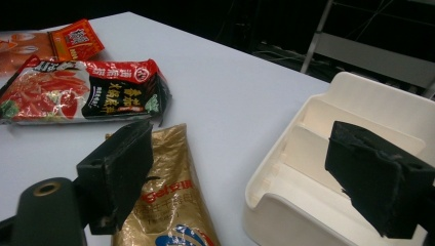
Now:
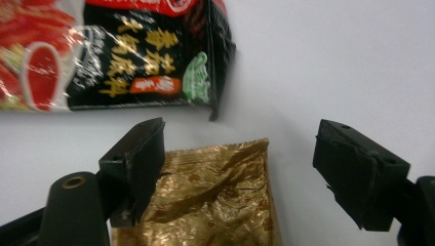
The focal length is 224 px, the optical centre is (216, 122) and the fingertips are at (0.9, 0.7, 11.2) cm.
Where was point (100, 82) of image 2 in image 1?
[100, 107]
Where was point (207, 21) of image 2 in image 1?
[157, 83]
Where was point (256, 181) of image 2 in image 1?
[180, 143]
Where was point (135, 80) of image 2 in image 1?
[119, 107]
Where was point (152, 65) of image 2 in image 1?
[127, 102]
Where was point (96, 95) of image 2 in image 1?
[99, 112]
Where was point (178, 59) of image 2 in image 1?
[141, 100]
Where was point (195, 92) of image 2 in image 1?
[151, 108]
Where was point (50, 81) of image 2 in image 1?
[73, 106]
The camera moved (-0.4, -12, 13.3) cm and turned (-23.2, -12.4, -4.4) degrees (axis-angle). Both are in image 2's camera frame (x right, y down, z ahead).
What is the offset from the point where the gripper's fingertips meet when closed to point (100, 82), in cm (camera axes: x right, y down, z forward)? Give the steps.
Same point in image 1: (100, 107)
Lens distortion: small
Corrected for the turn = (100, 107) rotated by (23.2, 12.4, 4.4) degrees = (152, 6)
Disparity in y = 6 - 82 = -76 px
Pixels from centre = 6 - 122 = -116 px
Depth = (focal length · move down - pixels from centre · move ahead) / disparity = (224 · (-12) - (-116) · 13.3) / (-76) = (-2688 - (-1542.8)) / (-76) = -1145.2 / (-76) = 15.1 cm
Right of the camera = (x - centre x) · depth / focal length = (100 - 216) · 15.1 / 224 = -7.8 cm
Down from the camera = (y - centre y) · depth / focal length = (82 - 122) · 15.1 / 224 = -2.7 cm
From the fingertips = (right, down, depth) - fingertips = (-7.8, -2.7, 15.1) - (0.9, 0.7, 11.2) = (-8.7, -3.4, 3.9) cm
Would closing now pinch that exact spot? no
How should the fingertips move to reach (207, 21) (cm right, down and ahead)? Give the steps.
Same point in image 1: (157, 83)
Lens distortion: small
Corrected for the turn = (157, 83) rotated by (23.2, 12.4, 4.4) degrees = (209, -24)
Disparity in y = -24 - 21 = -45 px
Pixels from centre = -24 - 122 = -146 px
Depth = (focal length · move down - pixels from centre · move ahead) / disparity = (224 · (-12) - (-146) · 13.3) / (-45) = (-2688 - (-1941.8)) / (-45) = -746.2 / (-45) = 16.6 cm
Right of the camera = (x - centre x) · depth / focal length = (207 - 216) · 16.6 / 224 = -0.7 cm
Down from the camera = (y - centre y) · depth / focal length = (21 - 122) · 16.6 / 224 = -7.5 cm
From the fingertips = (right, down, depth) - fingertips = (-0.7, -7.5, 16.6) - (0.9, 0.7, 11.2) = (-1.6, -8.2, 5.4) cm
Would closing now pinch that exact spot? no
